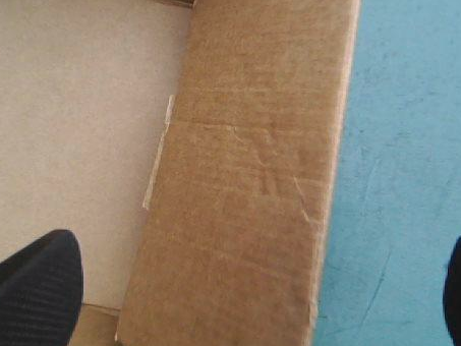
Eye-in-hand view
what sideways move puts the gripper in line with the box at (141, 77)? Answer: 0.070 metres to the left.
Along the gripper's axis, how far is the box ahead of the jaws? Answer: 0.182 metres.
